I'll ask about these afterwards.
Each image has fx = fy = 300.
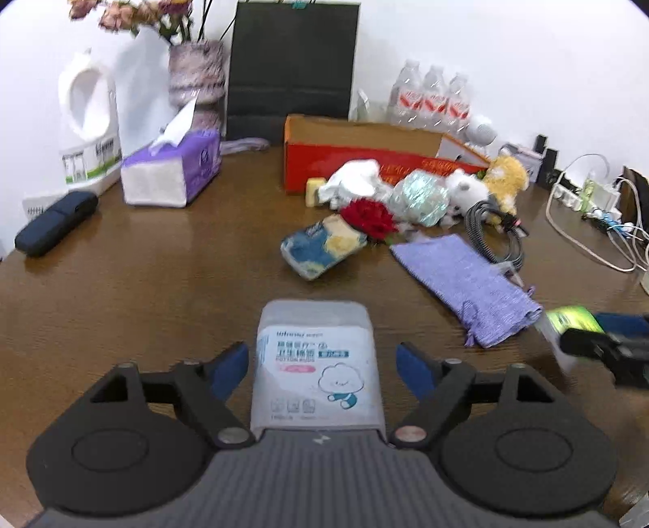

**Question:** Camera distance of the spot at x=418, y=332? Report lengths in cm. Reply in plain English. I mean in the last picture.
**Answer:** Estimated at 22.0 centimeters.

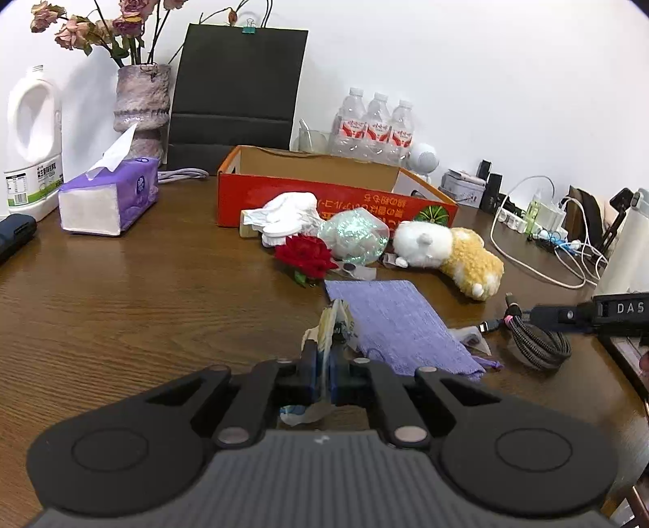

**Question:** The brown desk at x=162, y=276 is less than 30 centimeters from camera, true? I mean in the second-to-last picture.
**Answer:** yes

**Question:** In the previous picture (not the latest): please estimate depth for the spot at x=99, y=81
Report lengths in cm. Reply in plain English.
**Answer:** Maybe 29.7 centimeters.

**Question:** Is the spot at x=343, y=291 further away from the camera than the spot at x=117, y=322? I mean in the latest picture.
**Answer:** yes

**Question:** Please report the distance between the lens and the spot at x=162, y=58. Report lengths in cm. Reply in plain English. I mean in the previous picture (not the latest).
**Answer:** About 54.2 centimeters from the camera.

